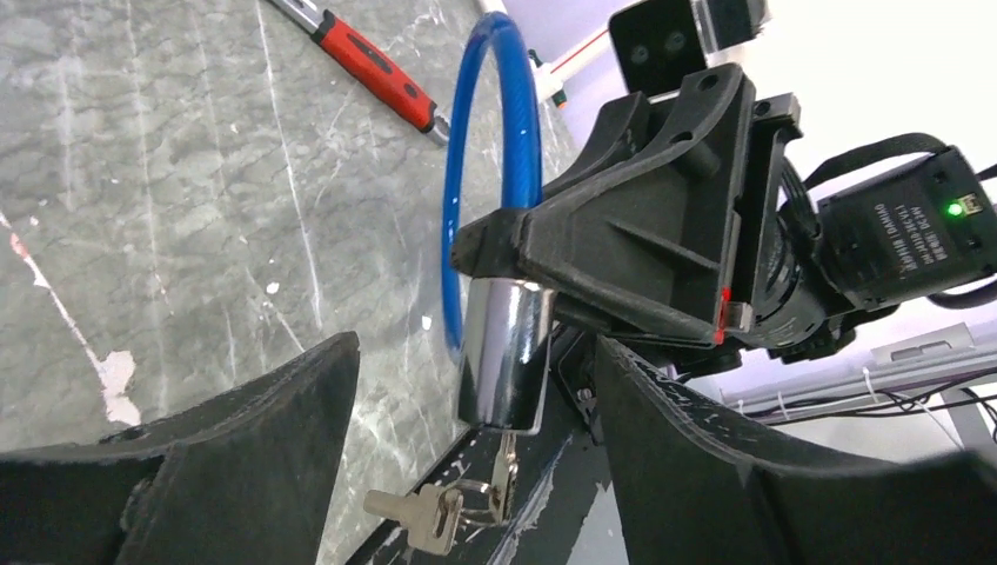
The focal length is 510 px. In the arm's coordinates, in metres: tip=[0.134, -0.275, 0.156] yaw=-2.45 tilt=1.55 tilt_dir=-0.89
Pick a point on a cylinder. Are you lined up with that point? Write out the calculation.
Cylinder: pixel (510, 305)
Where the gripper would land if lowered straight down: (476, 345)
Offset right in the picture ≈ -0.011 m (measured in the arm's xy plane; from this camera angle, the point appears right of the landing spot)
Offset up in the picture ≈ 0.000 m
Picture right, in the arm's axes = (cos(yaw), sin(yaw)) = (cos(-2.45), sin(-2.45)) = (-0.770, -0.638)
Picture up, in the arm's axes = (-sin(yaw), cos(yaw)) = (0.638, -0.770)
Move = offset right * picture right + offset up * picture up = -0.011 * (-0.770, -0.638) + 0.000 * (0.638, -0.770) = (0.008, 0.007) m
New position = tip + move = (0.134, -0.275) + (0.008, 0.007) = (0.142, -0.268) m
Distance to move = sqrt(0.008^2 + 0.007^2) = 0.011 m
Lined up (within 0.02 m)? 0.011 < 0.02, so yes
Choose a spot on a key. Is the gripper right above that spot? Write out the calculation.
Key: pixel (423, 512)
Where the gripper would land if lowered straight down: (476, 345)
Offset right in the picture ≈ 0.001 m
Offset up in the picture ≈ -0.043 m
Picture right, in the arm's axes = (cos(yaw), sin(yaw)) = (cos(-2.45), sin(-2.45)) = (-0.770, -0.638)
Picture up, in the arm's axes = (-sin(yaw), cos(yaw)) = (0.638, -0.770)
Move = offset right * picture right + offset up * picture up = 0.001 * (-0.770, -0.638) + (-0.043) * (0.638, -0.770) = (-0.028, 0.032) m
New position = tip + move = (0.134, -0.275) + (-0.028, 0.032) = (0.106, -0.243) m
Distance to move = sqrt((-0.028)^2 + 0.032^2) = 0.043 m
Lined up (within 0.02 m)? 0.043 >= 0.02, so no
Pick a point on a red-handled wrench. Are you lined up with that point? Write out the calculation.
Red-handled wrench: pixel (338, 38)
Where the gripper would land if lowered straight down: (476, 345)
Offset right in the picture ≈ -0.037 m
Offset up in the picture ≈ 0.278 m
Picture right, in the arm's axes = (cos(yaw), sin(yaw)) = (cos(-2.45), sin(-2.45)) = (-0.770, -0.638)
Picture up, in the arm's axes = (-sin(yaw), cos(yaw)) = (0.638, -0.770)
Move = offset right * picture right + offset up * picture up = -0.037 * (-0.770, -0.638) + 0.278 * (0.638, -0.770) = (0.206, -0.190) m
New position = tip + move = (0.134, -0.275) + (0.206, -0.190) = (0.340, -0.465) m
Distance to move = sqrt(0.206^2 + (-0.190)^2) = 0.280 m
Lined up (within 0.02 m)? 0.280 >= 0.02, so no
